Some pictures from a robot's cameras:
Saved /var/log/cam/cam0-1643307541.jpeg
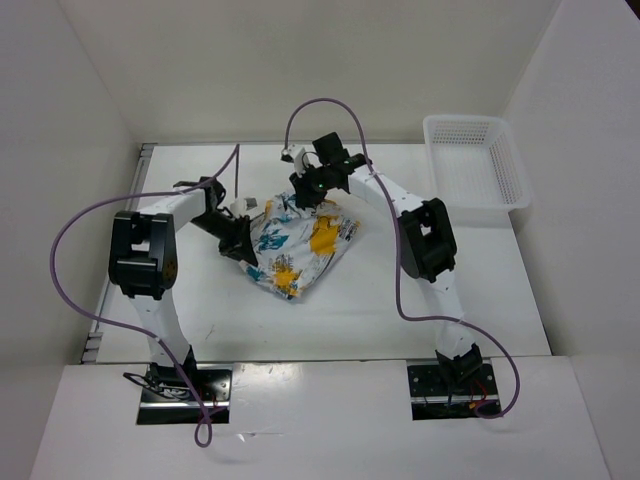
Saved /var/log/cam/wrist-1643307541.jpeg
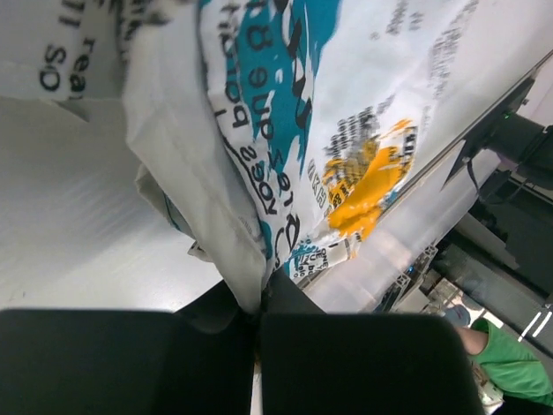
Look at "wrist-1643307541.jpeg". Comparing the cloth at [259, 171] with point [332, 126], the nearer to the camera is the cloth at [259, 171].
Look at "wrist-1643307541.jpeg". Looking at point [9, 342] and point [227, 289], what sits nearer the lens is point [9, 342].
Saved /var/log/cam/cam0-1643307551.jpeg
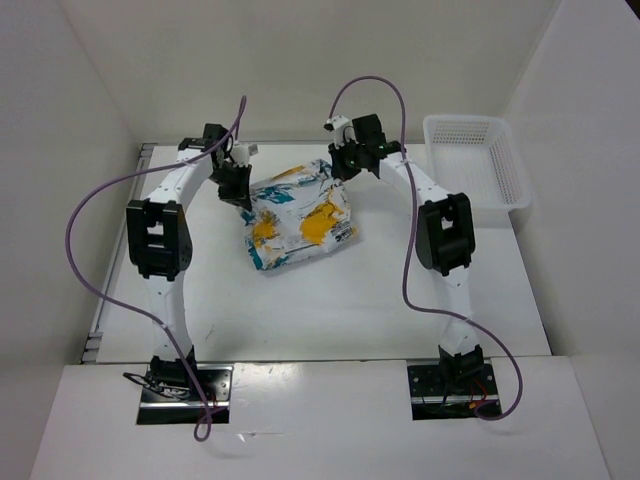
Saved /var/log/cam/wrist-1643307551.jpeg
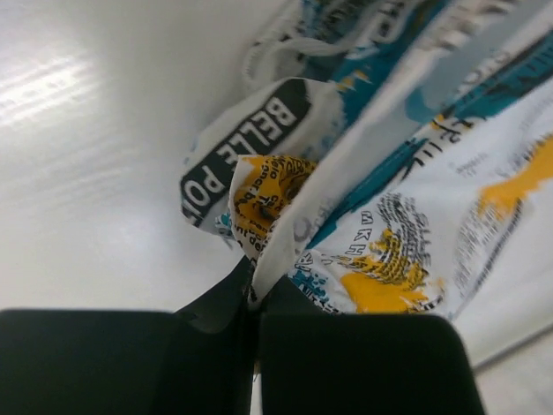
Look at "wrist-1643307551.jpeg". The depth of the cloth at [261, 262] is 11 cm.
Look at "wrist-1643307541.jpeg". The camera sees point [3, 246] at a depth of 12 cm.
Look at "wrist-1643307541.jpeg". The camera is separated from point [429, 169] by 46 cm.
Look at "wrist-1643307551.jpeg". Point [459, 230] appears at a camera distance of 21 cm.
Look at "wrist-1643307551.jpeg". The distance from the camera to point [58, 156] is 17 cm.
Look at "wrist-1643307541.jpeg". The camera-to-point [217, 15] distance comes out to 8 cm.
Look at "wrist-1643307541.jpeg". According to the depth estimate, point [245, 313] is 7 cm from the camera.
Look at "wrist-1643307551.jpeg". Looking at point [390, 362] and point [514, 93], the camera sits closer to point [390, 362].
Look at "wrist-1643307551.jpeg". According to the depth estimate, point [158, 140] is 19 cm from the camera.
